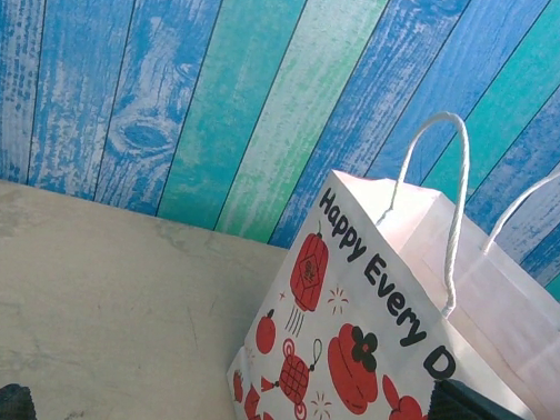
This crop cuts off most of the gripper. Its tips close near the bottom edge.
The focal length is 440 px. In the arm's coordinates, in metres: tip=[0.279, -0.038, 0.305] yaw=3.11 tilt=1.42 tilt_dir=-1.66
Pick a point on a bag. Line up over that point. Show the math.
Bag: at (348, 348)
Spot straight below the gripper: below the picture
Offset right in the picture: about 0.122 m
Offset up in the picture: about 0.138 m
Picture right, in the arm's axes = (cos(yaw), sin(yaw)) = (cos(3.11), sin(3.11)) = (-1.000, 0.032)
Picture up, in the arm's axes = (-sin(yaw), cos(yaw)) = (-0.032, -1.000)
Move = offset right * picture right + offset up * picture up = 0.122 * (-1.000, 0.032) + 0.138 * (-0.032, -1.000) = (-0.126, -0.134) m
New position = tip + move = (0.279, -0.038) + (-0.126, -0.134) = (0.153, -0.172) m
Distance to move = sqrt((-0.126)^2 + (-0.134)^2) = 0.184 m
Lined up to begin with (within 0.02 m)? 0.184 >= 0.02, so no
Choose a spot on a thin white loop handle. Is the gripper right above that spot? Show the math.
Thin white loop handle: at (510, 209)
Spot straight below the gripper: below the picture
Offset right in the picture: about 0.212 m
Offset up in the picture: about 0.206 m
Picture right, in the arm's axes = (cos(yaw), sin(yaw)) = (cos(3.11), sin(3.11)) = (-1.000, 0.032)
Picture up, in the arm's axes = (-sin(yaw), cos(yaw)) = (-0.032, -1.000)
Move = offset right * picture right + offset up * picture up = 0.212 * (-1.000, 0.032) + 0.206 * (-0.032, -1.000) = (-0.219, -0.199) m
New position = tip + move = (0.279, -0.038) + (-0.219, -0.199) = (0.060, -0.237) m
Distance to move = sqrt((-0.219)^2 + (-0.199)^2) = 0.296 m
Lined up (within 0.02 m)? 0.296 >= 0.02, so no
